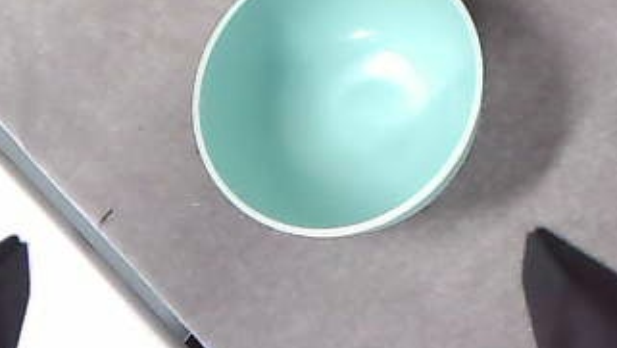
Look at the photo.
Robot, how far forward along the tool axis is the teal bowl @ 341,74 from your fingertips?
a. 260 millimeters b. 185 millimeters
a
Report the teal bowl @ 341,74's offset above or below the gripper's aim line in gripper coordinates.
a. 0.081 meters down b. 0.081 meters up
a
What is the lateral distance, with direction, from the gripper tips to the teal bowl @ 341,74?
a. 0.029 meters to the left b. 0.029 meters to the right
b
